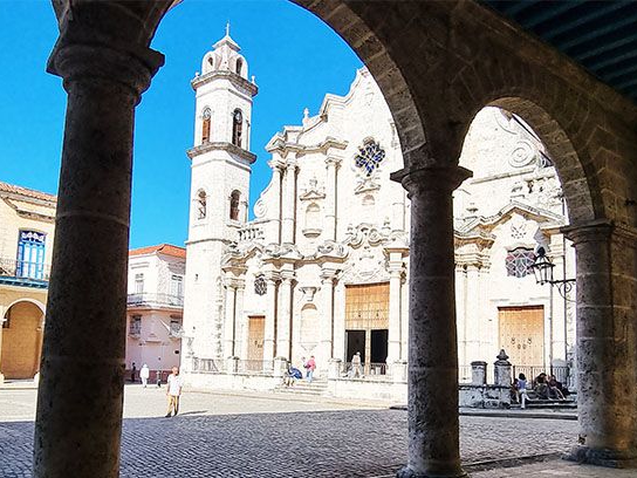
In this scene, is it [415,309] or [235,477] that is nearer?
[415,309]

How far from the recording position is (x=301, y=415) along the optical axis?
14.0 m

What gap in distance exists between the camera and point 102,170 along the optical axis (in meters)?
3.39

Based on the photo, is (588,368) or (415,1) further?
(588,368)

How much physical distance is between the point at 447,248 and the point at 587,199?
2.82 metres

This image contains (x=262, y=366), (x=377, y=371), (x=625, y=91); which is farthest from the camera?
(x=262, y=366)

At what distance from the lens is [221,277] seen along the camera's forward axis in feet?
91.5

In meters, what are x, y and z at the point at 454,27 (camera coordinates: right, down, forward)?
(1.25, -1.94, 5.93)

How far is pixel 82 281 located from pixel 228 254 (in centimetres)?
2424

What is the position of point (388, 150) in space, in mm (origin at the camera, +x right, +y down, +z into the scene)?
(2696, -3423, 25026)

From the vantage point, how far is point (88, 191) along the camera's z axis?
131 inches

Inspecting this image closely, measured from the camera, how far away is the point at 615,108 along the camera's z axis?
25.8ft

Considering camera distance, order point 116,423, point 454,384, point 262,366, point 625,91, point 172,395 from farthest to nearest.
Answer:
point 262,366 > point 172,395 > point 625,91 > point 454,384 > point 116,423

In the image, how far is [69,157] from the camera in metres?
3.39

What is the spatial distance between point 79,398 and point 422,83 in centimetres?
385

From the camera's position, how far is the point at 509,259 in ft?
68.4

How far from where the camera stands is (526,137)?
21611 mm

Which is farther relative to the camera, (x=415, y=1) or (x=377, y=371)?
(x=377, y=371)

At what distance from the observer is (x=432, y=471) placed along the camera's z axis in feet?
16.5

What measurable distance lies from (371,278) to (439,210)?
18.4 meters

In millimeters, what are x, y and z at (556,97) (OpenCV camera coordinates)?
(2567, -1520, 6981)

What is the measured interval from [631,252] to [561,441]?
3333mm

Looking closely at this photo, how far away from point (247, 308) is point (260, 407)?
10733 millimetres
